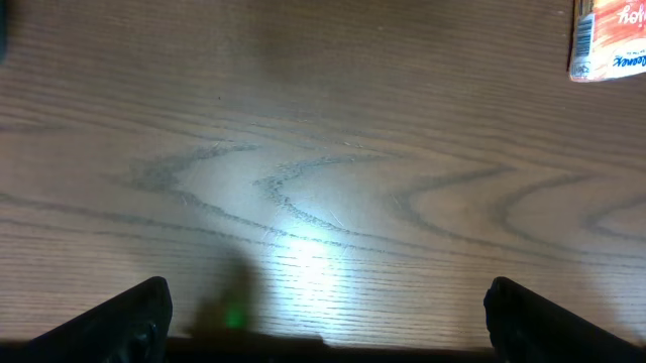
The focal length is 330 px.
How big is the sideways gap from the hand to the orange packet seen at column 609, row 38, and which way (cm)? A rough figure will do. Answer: Right by 21 centimetres.
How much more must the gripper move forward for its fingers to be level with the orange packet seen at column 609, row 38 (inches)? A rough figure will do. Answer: 8 inches.
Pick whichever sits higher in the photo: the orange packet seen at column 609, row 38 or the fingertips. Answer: The orange packet seen at column 609, row 38.
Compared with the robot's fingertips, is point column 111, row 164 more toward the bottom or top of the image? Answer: Top.
